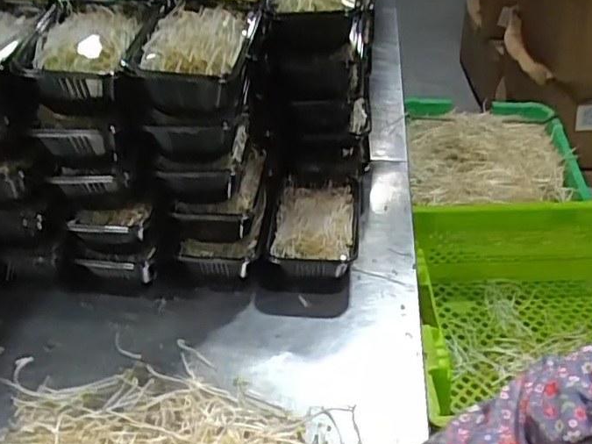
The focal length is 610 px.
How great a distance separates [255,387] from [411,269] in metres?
0.281

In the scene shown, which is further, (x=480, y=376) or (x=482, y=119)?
(x=482, y=119)

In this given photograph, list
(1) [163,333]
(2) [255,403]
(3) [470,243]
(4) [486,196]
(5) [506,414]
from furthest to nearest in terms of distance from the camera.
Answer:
1. (4) [486,196]
2. (3) [470,243]
3. (1) [163,333]
4. (2) [255,403]
5. (5) [506,414]

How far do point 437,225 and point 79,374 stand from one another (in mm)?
630

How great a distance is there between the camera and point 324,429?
66.6 centimetres

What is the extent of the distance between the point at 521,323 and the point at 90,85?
0.819 meters

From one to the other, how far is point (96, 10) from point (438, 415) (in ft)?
2.137

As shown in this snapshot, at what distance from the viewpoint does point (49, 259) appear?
80.7cm

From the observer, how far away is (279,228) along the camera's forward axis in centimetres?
83.0

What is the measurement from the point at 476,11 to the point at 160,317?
1961 mm

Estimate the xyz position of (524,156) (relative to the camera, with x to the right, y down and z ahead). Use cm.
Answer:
(55.5, -15.8, 146.1)

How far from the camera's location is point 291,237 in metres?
0.815

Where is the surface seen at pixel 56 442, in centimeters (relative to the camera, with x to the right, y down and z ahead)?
(-25.4, 23.4, 64.6)

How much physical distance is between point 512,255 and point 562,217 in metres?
0.116

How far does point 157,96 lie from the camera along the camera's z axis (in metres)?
0.650

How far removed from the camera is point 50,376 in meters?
0.730

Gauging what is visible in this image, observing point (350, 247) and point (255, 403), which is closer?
point (255, 403)

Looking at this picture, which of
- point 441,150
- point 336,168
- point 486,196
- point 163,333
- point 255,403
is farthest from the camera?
point 441,150

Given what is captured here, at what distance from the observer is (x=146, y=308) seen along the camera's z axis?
2.670ft

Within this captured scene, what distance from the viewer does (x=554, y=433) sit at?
39.6 cm

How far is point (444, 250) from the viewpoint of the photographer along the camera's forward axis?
110.7 centimetres

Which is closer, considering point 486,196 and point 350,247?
point 350,247

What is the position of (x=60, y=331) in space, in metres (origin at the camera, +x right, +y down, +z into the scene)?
(-0.301, 0.140, 0.782)
